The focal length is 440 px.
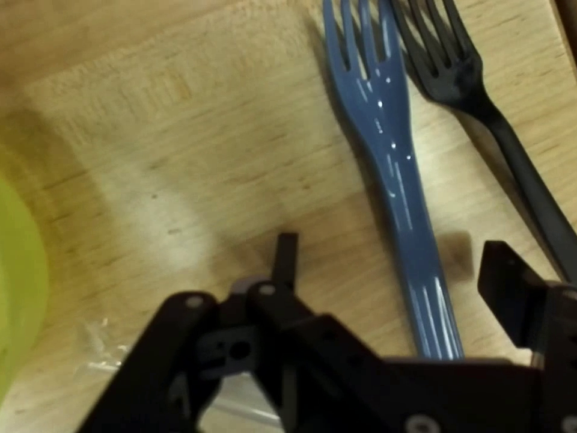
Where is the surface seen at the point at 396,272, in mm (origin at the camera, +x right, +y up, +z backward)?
(42, -22, -168)

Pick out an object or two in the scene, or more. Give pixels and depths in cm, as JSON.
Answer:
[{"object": "black fork", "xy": [520, 159], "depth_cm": 16.2}, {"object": "grey fork", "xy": [397, 186], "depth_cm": 15.7}]

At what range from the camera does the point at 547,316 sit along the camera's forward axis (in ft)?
0.340

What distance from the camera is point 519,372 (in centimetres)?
9.1

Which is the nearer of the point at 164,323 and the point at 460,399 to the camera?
the point at 460,399

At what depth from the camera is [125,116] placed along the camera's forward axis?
15.8 centimetres

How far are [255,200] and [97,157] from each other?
0.186 feet

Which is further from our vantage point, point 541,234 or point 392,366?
point 541,234

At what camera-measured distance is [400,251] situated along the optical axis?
0.527 ft

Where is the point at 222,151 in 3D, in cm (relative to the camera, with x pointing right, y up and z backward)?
(-2.4, 2.4, -16.1)

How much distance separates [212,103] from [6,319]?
0.105 m

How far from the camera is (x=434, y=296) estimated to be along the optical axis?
0.531 feet

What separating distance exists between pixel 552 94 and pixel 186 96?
13.9 centimetres

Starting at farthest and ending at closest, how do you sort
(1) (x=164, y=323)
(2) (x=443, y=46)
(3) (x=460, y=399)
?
(2) (x=443, y=46), (1) (x=164, y=323), (3) (x=460, y=399)

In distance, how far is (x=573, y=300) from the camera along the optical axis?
0.376 ft

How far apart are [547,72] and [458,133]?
42 millimetres

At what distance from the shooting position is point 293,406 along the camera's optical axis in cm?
10.3

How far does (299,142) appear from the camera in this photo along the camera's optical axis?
16.2 centimetres
